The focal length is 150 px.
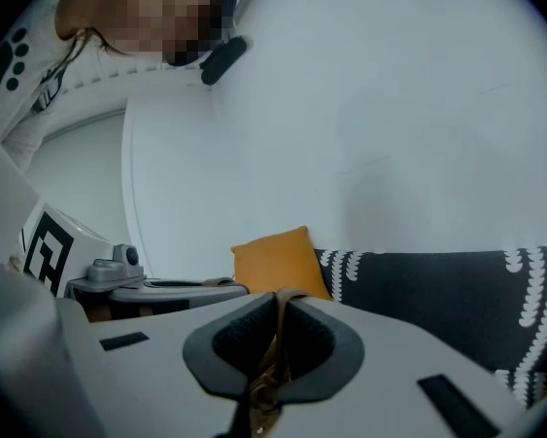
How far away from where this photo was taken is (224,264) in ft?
4.30

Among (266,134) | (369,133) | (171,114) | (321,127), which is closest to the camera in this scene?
(369,133)

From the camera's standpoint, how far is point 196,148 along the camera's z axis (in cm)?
127.3

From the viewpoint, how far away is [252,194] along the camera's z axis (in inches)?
43.97

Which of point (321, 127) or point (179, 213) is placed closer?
point (321, 127)

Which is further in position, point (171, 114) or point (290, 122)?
point (171, 114)

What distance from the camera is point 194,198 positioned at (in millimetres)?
1243

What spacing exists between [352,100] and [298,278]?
671mm

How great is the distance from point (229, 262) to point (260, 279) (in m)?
0.90

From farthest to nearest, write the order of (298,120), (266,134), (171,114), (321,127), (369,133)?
(171,114)
(266,134)
(298,120)
(321,127)
(369,133)

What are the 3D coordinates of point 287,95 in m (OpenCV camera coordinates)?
(0.066, -0.634, 0.624)

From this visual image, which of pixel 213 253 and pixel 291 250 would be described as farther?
pixel 213 253

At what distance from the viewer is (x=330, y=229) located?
0.62 metres

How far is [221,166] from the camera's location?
1375mm

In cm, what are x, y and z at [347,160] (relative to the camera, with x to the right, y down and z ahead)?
(26.9, -21.6, 48.0)

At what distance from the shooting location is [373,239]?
0.46m

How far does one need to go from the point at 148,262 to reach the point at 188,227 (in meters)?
0.47

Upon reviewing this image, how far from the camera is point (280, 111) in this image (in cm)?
69.8

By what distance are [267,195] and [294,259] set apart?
508mm

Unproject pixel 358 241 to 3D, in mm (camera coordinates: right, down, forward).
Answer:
(327, 88, 509)

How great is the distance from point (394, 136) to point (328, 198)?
33.6cm

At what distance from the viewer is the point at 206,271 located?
48.29 inches

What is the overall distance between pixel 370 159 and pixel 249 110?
94.0cm
